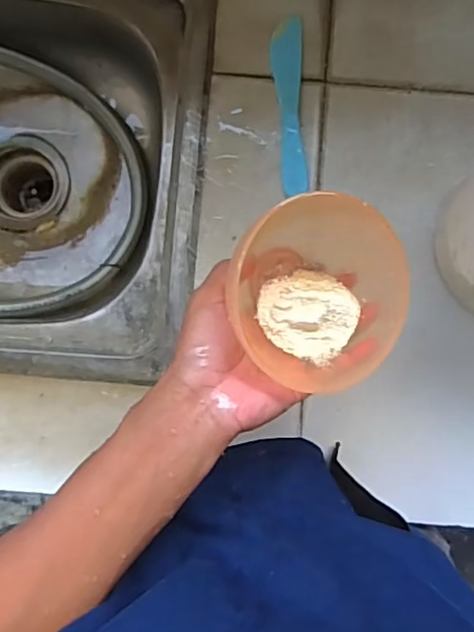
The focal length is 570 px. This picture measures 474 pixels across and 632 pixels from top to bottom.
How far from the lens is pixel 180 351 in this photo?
350 mm

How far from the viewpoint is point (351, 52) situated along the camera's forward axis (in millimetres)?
524

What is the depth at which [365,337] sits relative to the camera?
1.278 ft

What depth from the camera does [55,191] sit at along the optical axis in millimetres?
665

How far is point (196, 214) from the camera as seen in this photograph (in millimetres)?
527

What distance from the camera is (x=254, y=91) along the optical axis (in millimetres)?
526

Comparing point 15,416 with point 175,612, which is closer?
point 175,612

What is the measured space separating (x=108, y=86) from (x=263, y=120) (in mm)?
233

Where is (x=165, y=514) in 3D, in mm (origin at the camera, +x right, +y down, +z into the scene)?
(-42, 118, 343)

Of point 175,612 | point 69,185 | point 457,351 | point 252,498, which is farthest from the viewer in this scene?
point 69,185

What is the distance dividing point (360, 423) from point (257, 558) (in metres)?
0.20

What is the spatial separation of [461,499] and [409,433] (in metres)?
0.07

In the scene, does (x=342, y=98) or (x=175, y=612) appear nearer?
(x=175, y=612)

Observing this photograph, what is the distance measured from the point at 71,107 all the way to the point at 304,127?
11.72 inches

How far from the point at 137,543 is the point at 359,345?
0.19 metres

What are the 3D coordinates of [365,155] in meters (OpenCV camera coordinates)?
(0.121, -0.151, 0.521)

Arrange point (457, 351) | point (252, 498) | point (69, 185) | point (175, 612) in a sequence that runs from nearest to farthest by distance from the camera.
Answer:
point (175, 612) < point (252, 498) < point (457, 351) < point (69, 185)

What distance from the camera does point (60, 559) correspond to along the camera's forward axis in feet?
1.06

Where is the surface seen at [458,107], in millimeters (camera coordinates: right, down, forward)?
(207, -195, 513)

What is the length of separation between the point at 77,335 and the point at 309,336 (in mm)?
247

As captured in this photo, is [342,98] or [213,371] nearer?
[213,371]

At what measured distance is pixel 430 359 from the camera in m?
0.52

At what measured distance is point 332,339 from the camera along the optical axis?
1.285ft
